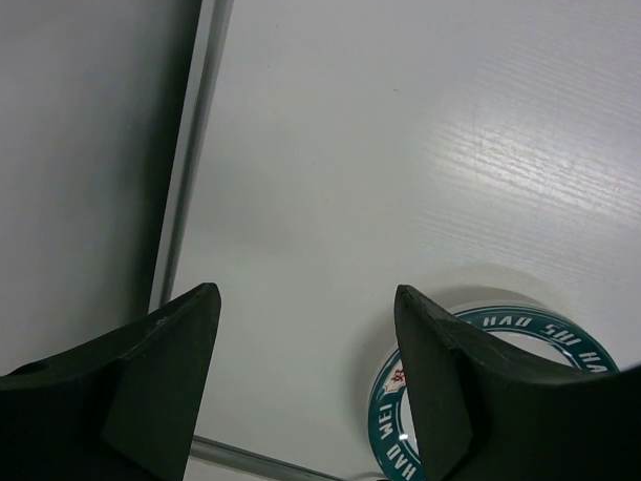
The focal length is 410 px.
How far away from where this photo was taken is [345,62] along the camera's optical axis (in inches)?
10.98

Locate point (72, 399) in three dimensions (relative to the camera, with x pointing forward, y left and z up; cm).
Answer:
(6.2, 3.8, -2.4)

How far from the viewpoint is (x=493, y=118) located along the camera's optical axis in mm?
283

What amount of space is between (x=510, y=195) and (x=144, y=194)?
283 millimetres

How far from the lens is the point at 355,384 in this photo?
344 mm

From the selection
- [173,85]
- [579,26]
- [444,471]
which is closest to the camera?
[444,471]

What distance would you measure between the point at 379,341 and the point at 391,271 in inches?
2.40

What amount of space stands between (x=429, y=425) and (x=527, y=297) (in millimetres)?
249

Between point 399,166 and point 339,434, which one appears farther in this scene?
point 339,434

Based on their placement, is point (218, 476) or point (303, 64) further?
point (218, 476)

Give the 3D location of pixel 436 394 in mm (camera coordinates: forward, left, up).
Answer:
(97, -28, -37)

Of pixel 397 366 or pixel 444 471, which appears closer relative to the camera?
pixel 444 471

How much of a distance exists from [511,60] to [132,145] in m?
0.281

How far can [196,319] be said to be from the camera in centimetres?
12.4

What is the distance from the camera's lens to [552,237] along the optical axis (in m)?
0.302

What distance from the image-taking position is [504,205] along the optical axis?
29.7cm

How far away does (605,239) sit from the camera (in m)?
0.299

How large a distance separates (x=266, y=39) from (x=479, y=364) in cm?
26.6

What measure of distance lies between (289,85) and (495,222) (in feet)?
0.585

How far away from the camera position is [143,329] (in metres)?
0.097

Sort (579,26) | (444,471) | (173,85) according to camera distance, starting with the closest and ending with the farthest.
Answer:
(444,471) < (579,26) < (173,85)

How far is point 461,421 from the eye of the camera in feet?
0.264

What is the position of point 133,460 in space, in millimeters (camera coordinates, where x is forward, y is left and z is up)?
(82, 38, -45)
